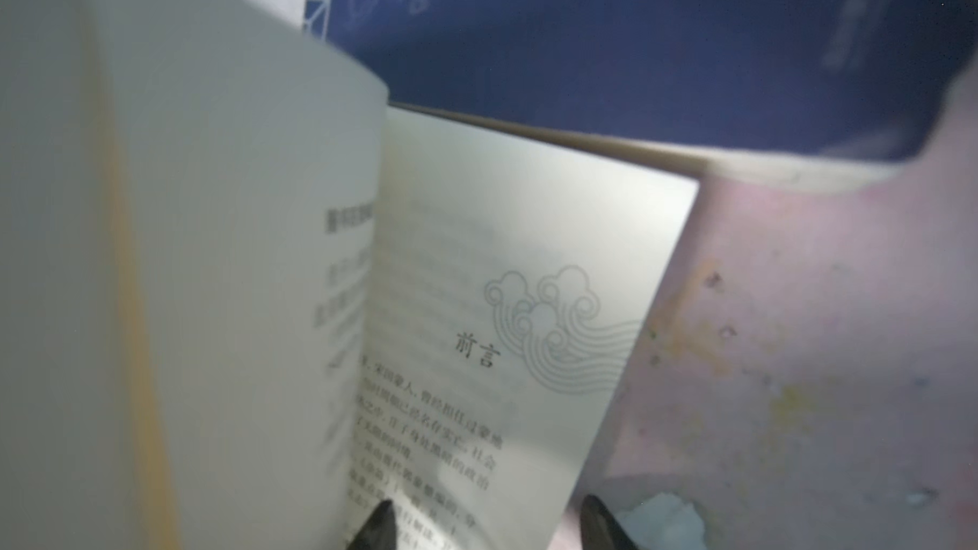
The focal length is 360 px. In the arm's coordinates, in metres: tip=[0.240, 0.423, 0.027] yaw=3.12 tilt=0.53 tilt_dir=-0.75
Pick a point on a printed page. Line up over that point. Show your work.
Printed page: at (490, 335)
Where the gripper would land: (487, 490)
Offset right in the image ≈ 0.001 m
Offset up in the image ≈ 0.042 m
Image right, in the arm's axes = (cos(yaw), sin(yaw)) = (cos(3.12), sin(3.12)) = (-1.000, 0.022)
Image up, in the arm's axes = (-sin(yaw), cos(yaw)) = (-0.022, -1.000)
Move = offset right × image right + offset up × image up = 0.001 × (-1.000, 0.022) + 0.042 × (-0.022, -1.000) = (-0.002, -0.042) m
Target = tip + move = (0.240, 0.423) + (-0.002, -0.042) = (0.238, 0.381) m
Length of the move = √((-0.002)² + (-0.042)²) = 0.042 m
Lined up to begin with (within 0.02 m)? 0.042 ≥ 0.02, so no
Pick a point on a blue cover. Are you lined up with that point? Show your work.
Blue cover: at (630, 57)
Where the gripper would land: (487, 490)
Offset right in the image ≈ 0.032 m
Offset up in the image ≈ 0.098 m
Image right, in the arm's axes = (cos(yaw), sin(yaw)) = (cos(3.12), sin(3.12)) = (-1.000, 0.022)
Image up, in the arm's axes = (-sin(yaw), cos(yaw)) = (-0.022, -1.000)
Move = offset right × image right + offset up × image up = 0.032 × (-1.000, 0.022) + 0.098 × (-0.022, -1.000) = (-0.034, -0.097) m
Target = tip + move = (0.240, 0.423) + (-0.034, -0.097) = (0.206, 0.326) m
Length of the move = √((-0.034)² + (-0.097)²) = 0.103 m
Lined up (within 0.02 m)? 0.103 ≥ 0.02, so no
